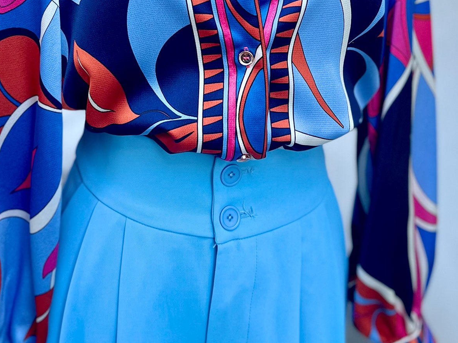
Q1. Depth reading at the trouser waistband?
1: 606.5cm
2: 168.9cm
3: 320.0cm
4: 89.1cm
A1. 4

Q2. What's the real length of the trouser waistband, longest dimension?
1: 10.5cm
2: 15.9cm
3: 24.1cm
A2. 3

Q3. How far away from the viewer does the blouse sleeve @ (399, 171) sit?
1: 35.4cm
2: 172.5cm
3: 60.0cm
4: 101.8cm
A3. 4

